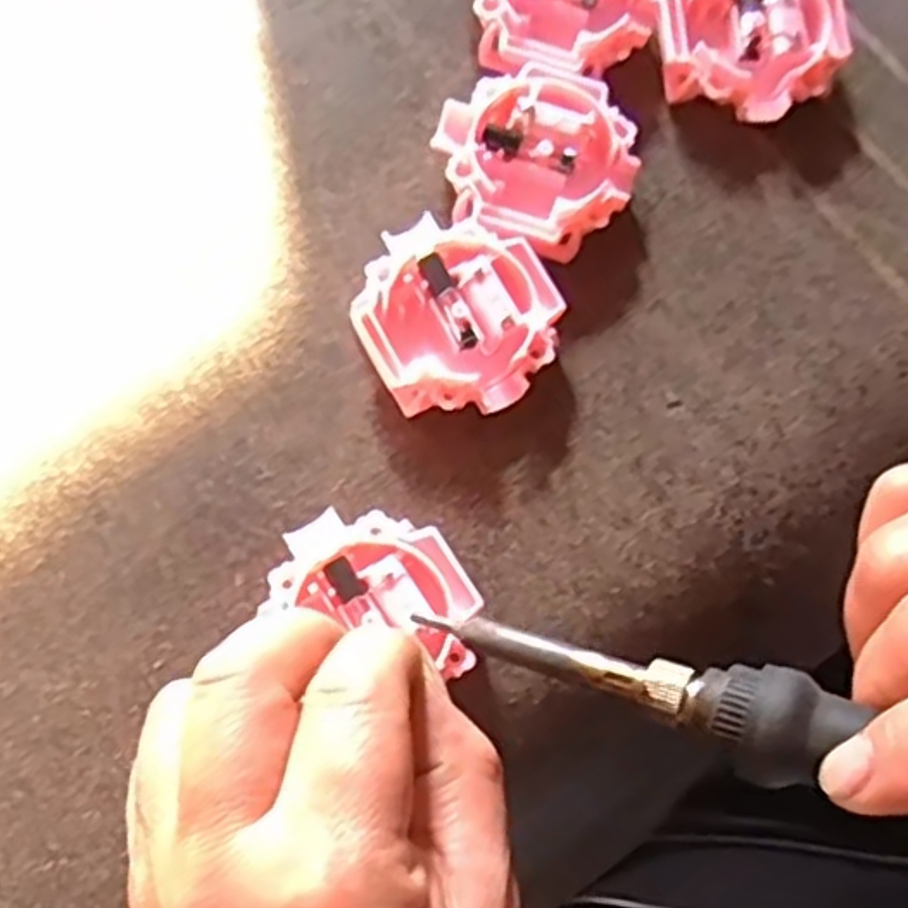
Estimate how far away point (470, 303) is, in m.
0.266
